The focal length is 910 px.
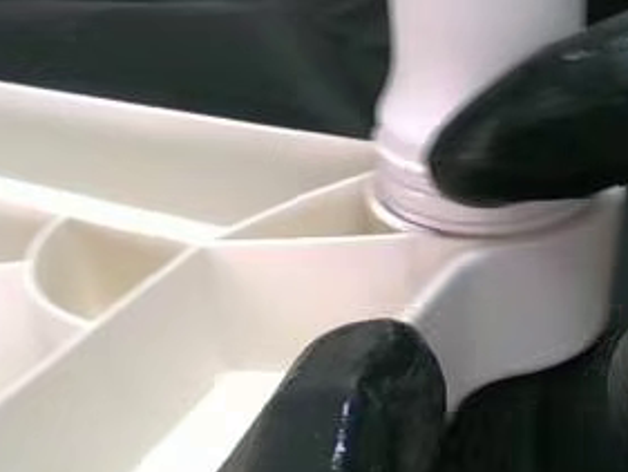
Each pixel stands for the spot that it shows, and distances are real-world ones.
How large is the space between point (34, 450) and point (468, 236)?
0.255ft

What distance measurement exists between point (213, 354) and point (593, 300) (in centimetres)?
7.3

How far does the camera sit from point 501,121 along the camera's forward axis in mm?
144

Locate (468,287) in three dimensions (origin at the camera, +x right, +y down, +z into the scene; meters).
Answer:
(0.027, 0.009, 0.157)

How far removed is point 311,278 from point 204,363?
25mm

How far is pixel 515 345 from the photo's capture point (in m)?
0.168

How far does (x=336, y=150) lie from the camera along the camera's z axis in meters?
0.196

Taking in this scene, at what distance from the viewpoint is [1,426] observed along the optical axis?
12.9 cm

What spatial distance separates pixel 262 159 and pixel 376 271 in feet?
0.188

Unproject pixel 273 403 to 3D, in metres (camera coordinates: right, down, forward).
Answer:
(-0.003, 0.015, 0.079)

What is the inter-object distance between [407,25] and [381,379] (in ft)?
0.301

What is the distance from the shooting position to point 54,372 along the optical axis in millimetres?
138

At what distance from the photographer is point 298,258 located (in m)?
0.163

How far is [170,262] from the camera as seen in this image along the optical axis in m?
0.166

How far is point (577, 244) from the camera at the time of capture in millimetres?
164

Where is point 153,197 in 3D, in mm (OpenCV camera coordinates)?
(-37, -9, 222)

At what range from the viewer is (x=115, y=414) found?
0.478ft
